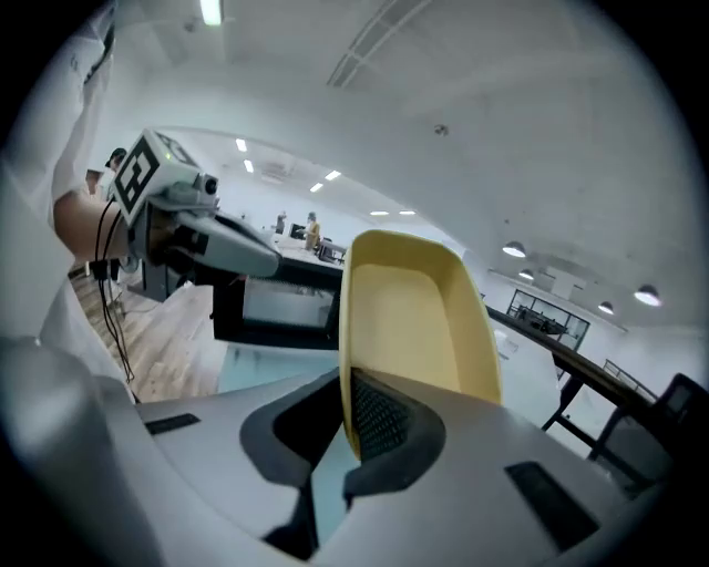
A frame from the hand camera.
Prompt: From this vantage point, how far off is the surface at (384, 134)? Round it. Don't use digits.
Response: eighty-five inches

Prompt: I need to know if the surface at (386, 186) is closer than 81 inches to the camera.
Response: nope

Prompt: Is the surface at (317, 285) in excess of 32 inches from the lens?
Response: nope

